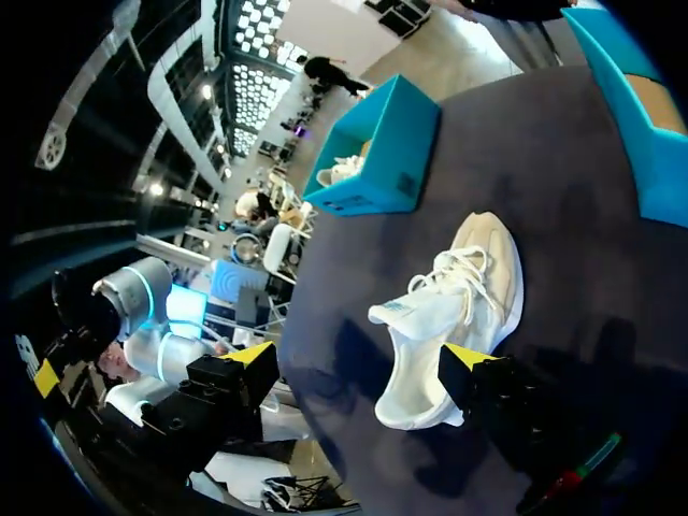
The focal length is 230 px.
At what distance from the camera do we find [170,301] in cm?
134.3

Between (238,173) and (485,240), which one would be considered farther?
(238,173)

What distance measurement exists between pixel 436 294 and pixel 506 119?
0.357 meters

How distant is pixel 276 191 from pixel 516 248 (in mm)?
2923

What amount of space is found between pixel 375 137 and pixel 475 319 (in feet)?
1.126

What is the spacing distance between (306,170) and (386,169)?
4991 millimetres

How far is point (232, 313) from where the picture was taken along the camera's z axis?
4.067 metres

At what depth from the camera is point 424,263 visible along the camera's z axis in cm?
38.4

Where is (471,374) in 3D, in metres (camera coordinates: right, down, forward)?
(0.044, 0.044, 0.074)

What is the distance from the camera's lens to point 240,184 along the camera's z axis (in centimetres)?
659.4

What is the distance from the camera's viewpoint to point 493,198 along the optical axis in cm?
29.3

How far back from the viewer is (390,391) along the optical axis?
0.778 feet

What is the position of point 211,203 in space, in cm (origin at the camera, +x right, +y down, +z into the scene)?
(-515.2, -211.6, 646.3)

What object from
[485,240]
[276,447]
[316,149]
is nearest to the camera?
[485,240]

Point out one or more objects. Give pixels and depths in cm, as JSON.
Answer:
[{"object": "shoe", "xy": [457, 312], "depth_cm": 19.0}, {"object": "box", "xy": [377, 162], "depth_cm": 37.6}]

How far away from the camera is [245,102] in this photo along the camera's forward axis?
568.1cm

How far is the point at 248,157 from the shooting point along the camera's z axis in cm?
644.4
